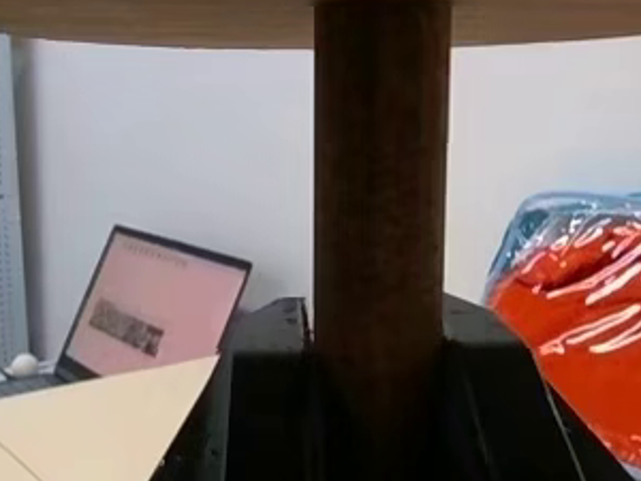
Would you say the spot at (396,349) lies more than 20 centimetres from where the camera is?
no
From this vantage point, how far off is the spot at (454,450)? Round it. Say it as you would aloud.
seven centimetres
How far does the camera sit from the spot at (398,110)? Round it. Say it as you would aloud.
seven centimetres
